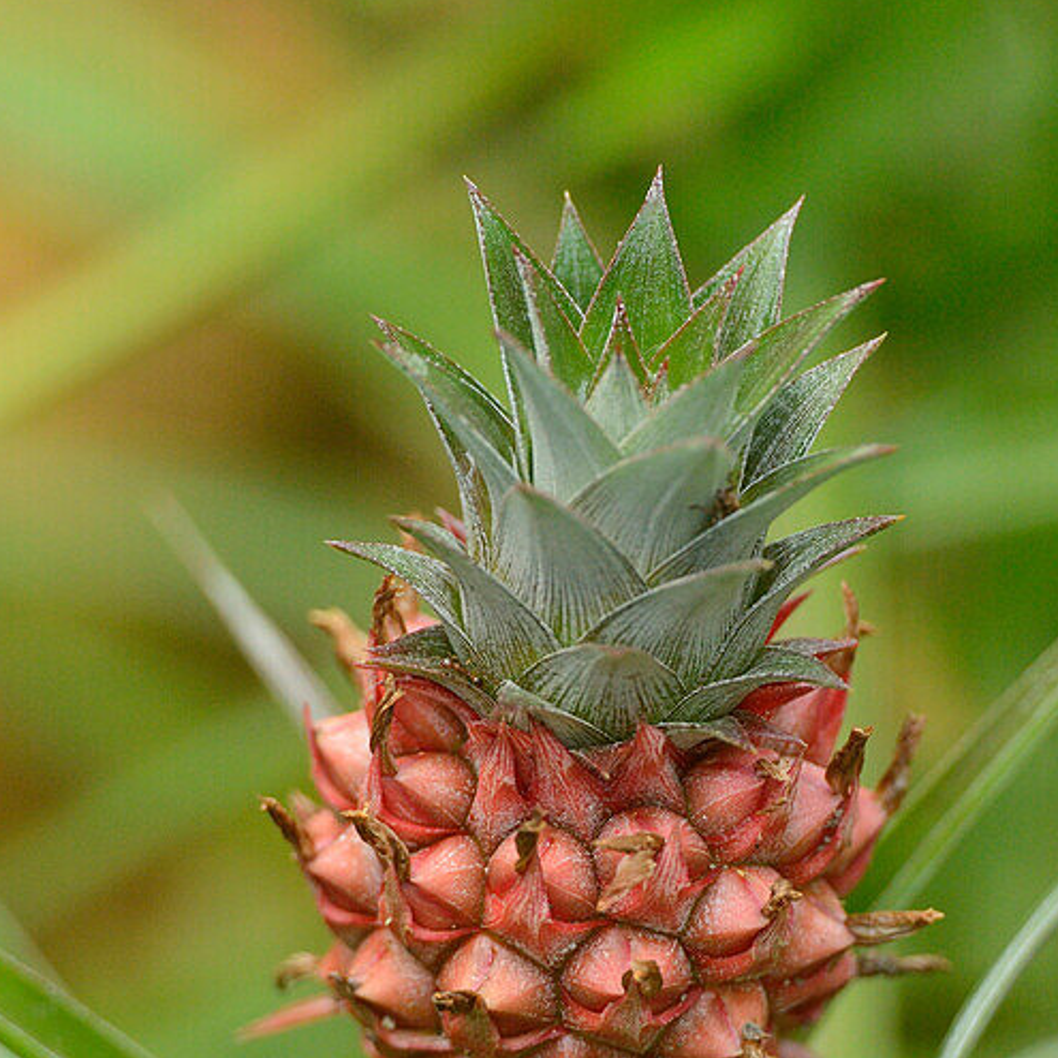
**Question:** Where along the depth axis is the pineapple, counting from the camera? No need to be exact.
**Answer:** 12 inches.

**Question:** Which one is more distant from the lens: the spiky green leaf crown near (629, 484) or the grass blade near (244, 620)?
**Answer:** The grass blade.

**Question:** Tell me the distance between the spiky green leaf crown near (629, 484) and the grass blade near (244, 620). No need to be exact.
**Answer:** 4 inches.

**Question:** Depth of the spot at pixel (663, 1044) from the viewer? No need to be exact.
**Answer:** 12 inches.

**Question:** Need depth of the spot at pixel (529, 774) from the camera. No need to be exact.
**Answer:** 12 inches.

**Question:** Measure the straight-line distance from the spot at pixel (529, 774) to the spot at pixel (776, 413). No need to be exact.
**Answer:** 2 inches.

**Question:** Checking: how far is the spot at pixel (776, 413) from my camera right now? No need to be exact.
**Answer:** 13 inches.

**Question:** From the camera, how far is the spot at pixel (546, 738)? No need to be exact.
**Answer:** 12 inches.

